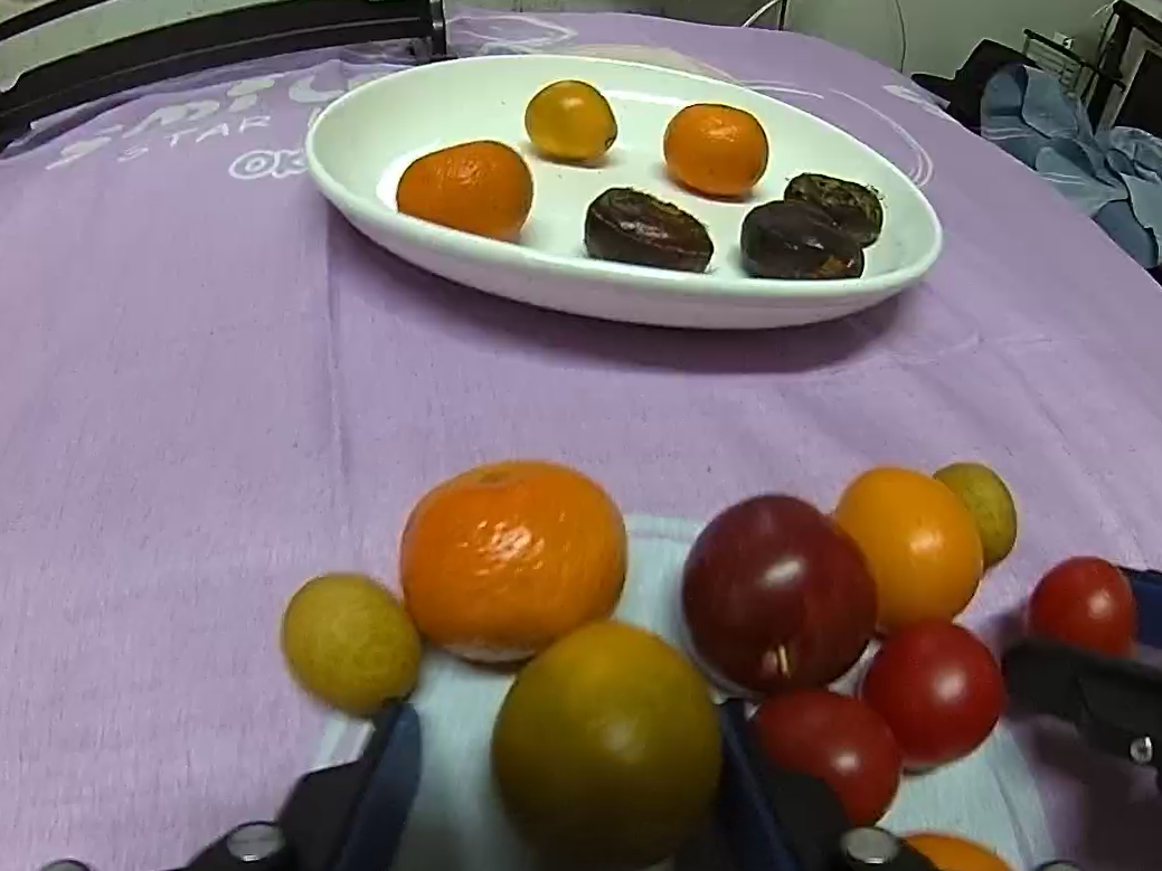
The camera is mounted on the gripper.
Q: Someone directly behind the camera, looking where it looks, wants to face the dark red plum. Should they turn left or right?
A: Right.
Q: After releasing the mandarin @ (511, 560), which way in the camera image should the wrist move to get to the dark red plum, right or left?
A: Right.
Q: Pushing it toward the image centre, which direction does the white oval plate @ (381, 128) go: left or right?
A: Right.
